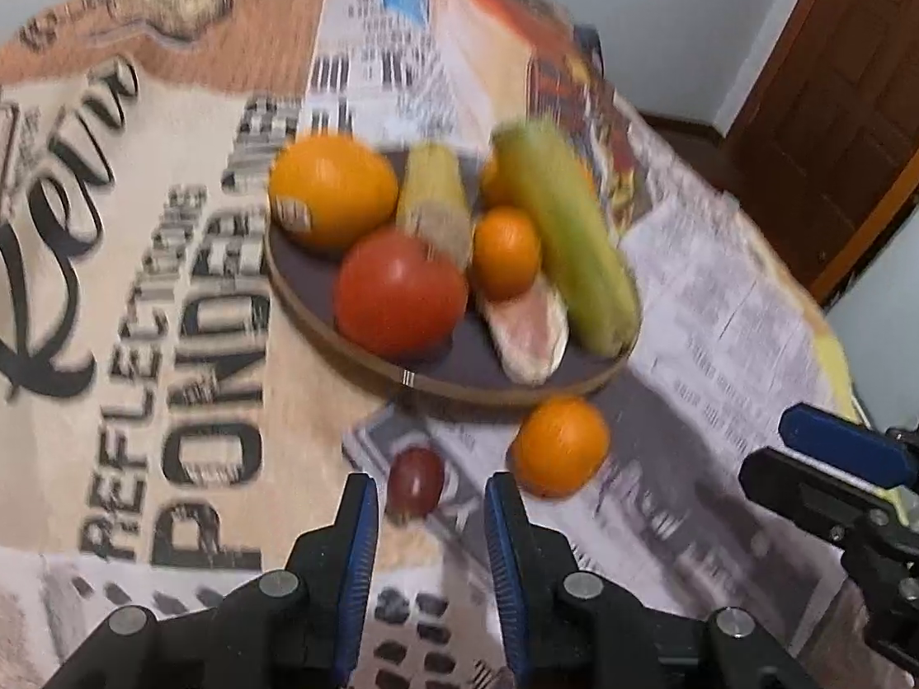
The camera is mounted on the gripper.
Between the red tomato and the cut pink fruit slice, the nearer to the camera turns out to be the red tomato.
The true width of the red tomato is 48 millimetres.
As the crow flies, the small dark red fruit @ (415, 480) to the round dark plate @ (434, 383) is 36 millimetres.
